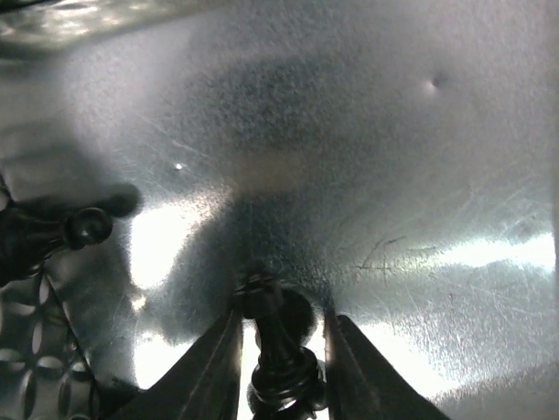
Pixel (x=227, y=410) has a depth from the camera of 7.9 centimeters.
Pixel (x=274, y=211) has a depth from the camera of 9.3 centimeters.
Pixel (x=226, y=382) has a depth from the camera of 7.4 centimeters.
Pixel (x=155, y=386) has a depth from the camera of 5.8 centimeters.
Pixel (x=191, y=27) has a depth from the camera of 8.1 centimeters.
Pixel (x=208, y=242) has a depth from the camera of 9.4 centimeters.
